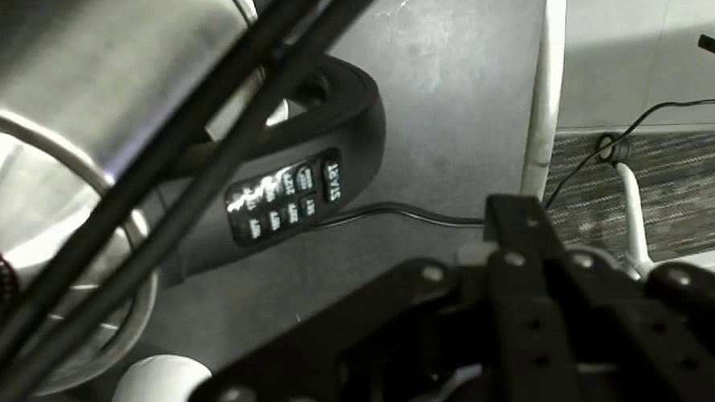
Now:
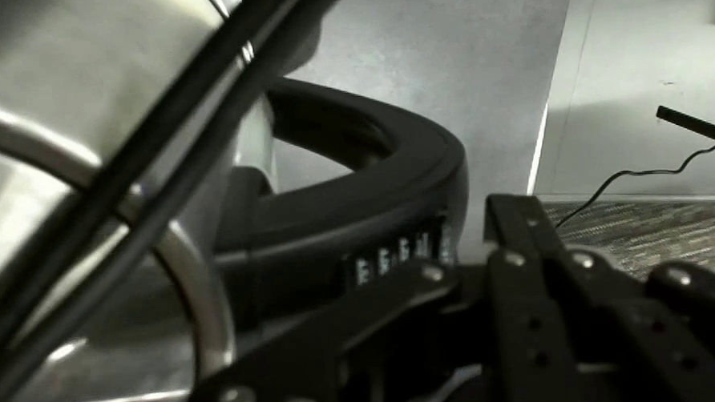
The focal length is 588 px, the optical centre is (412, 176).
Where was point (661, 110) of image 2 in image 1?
[703, 40]
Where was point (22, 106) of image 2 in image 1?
[5, 97]
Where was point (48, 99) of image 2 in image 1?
[25, 91]
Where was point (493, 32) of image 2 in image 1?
out of view
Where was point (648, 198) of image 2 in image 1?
out of view
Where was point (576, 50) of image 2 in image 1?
out of view
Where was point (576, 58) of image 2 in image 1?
out of view
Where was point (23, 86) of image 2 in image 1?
[10, 84]
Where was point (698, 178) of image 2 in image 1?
out of view
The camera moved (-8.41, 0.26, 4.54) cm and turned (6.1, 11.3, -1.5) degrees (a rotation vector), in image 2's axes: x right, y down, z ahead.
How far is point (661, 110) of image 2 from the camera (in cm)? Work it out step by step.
Match in image 1: (703, 40)
Lens distortion: small
Corrected for the turn = (703, 40) rotated by (-6.1, -11.3, 1.5) degrees = (569, 118)
Disparity in x = 569 - 661 = -92 px
Pixels from centre = 569 - 412 = 157 px
Depth = (focal length · move right - pixels from centre · move ahead) / disparity = (588 · (-8.41) - 157 · 4.54) / (-92) = (-4945.08 - 712.78) / (-92) = -5657.86 / (-92) = 61.5 cm
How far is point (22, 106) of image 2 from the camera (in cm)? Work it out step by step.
Match in image 1: (5, 97)
Lens distortion: small
Corrected for the turn = (5, 97) rotated by (-6.1, -11.3, 1.5) degrees = (-189, 138)
Disparity in x = -189 - 22 = -211 px
Pixels from centre = -189 - 412 = -601 px
Depth = (focal length · move right - pixels from centre · move ahead) / disparity = (588 · (-8.41) - (-601) · 4.54) / (-211) = (-4945.08 - (-2728.54)) / (-211) = -2216.54 / (-211) = 10.5 cm
